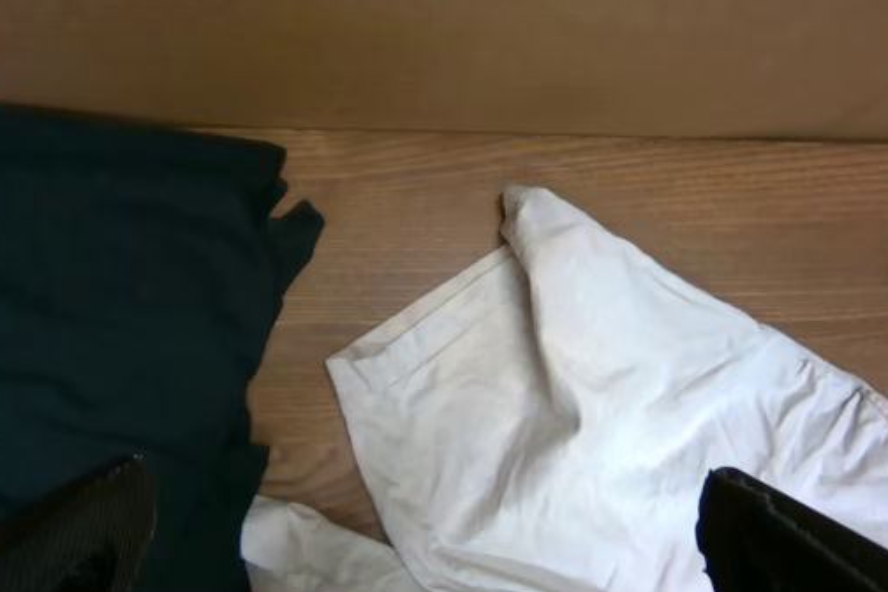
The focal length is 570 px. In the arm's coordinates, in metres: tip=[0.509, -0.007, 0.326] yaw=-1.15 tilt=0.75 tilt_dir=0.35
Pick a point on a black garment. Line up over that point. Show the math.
Black garment: pixel (104, 265)
Spot straight below the gripper: (397, 462)
Error right in the picture ≈ -0.214 m
Error up in the picture ≈ 0.132 m
Picture right, in the arm's axes = (cos(yaw), sin(yaw)) = (cos(-1.15), sin(-1.15)) = (0.408, -0.913)
Picture up, in the arm's axes = (-sin(yaw), cos(yaw)) = (0.913, 0.408)
Move = error right × picture right + error up × picture up = -0.214 × (0.408, -0.913) + 0.132 × (0.913, 0.408) = (0.033, 0.249) m
Target = tip + move = (0.509, -0.007) + (0.033, 0.249) = (0.542, 0.242) m
Length of the move = √(0.033² + 0.249²) = 0.251 m
Lined up already (within 0.02 m)? 0.251 ≥ 0.02, so no
